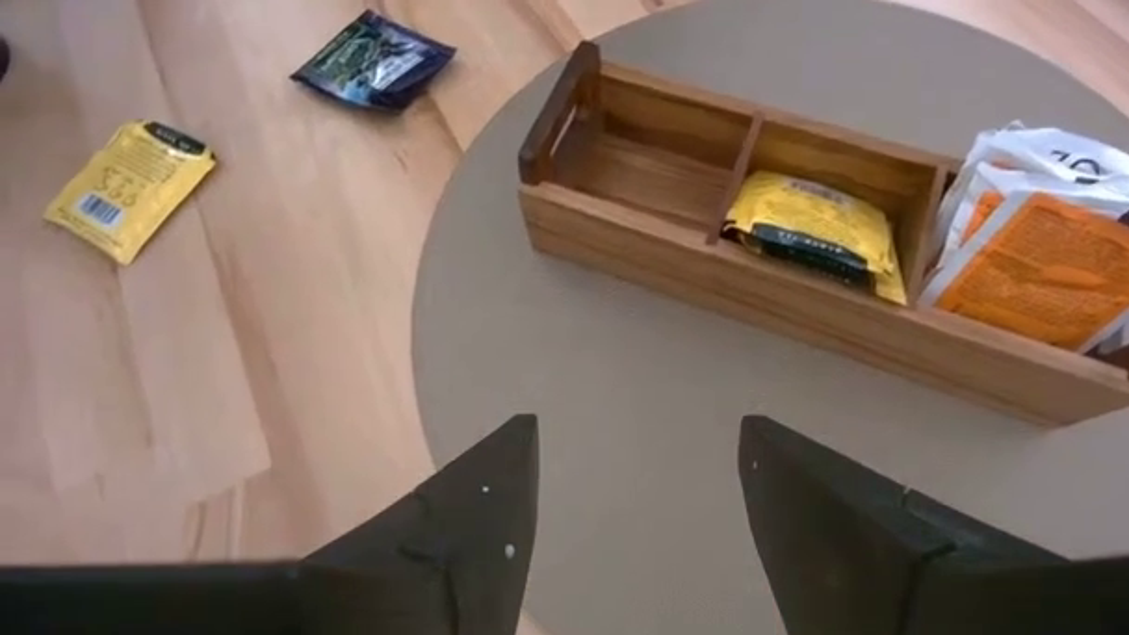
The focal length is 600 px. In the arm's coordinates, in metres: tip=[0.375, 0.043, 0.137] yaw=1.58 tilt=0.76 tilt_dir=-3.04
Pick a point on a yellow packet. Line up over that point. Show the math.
Yellow packet: at (142, 175)
Spot straight below the gripper: (645, 521)
Error right in the picture ≈ -0.258 m
Error up in the picture ≈ 0.174 m
Picture right, in the arm's axes = (cos(yaw), sin(yaw)) = (cos(1.58), sin(1.58)) = (-0.009, 1.000)
Picture up, in the arm's axes = (-sin(yaw), cos(yaw)) = (-1.000, -0.009)
Move = error right * picture right + error up * picture up = -0.258 * (-0.009, 1.000) + 0.174 * (-1.000, -0.009) = (-0.172, -0.260) m
Goal = tip + move = (0.375, 0.043) + (-0.172, -0.260) = (0.203, -0.217) m
Distance to move = sqrt((-0.172)^2 + (-0.260)^2) = 0.312 m
Lined up before the move (within 0.02 m)? 0.312 >= 0.02, so no
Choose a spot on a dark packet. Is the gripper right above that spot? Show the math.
Dark packet: at (377, 65)
Spot straight below the gripper: (645, 521)
Error right in the picture ≈ -0.139 m
Error up in the picture ≈ 0.239 m
Picture right, in the arm's axes = (cos(yaw), sin(yaw)) = (cos(1.58), sin(1.58)) = (-0.009, 1.000)
Picture up, in the arm's axes = (-sin(yaw), cos(yaw)) = (-1.000, -0.009)
Move = error right * picture right + error up * picture up = -0.139 * (-0.009, 1.000) + 0.239 * (-1.000, -0.009) = (-0.238, -0.141) m
Goal = tip + move = (0.375, 0.043) + (-0.238, -0.141) = (0.137, -0.098) m
Distance to move = sqrt((-0.238)^2 + (-0.141)^2) = 0.277 m
Lined up (within 0.02 m)? 0.277 >= 0.02, so no
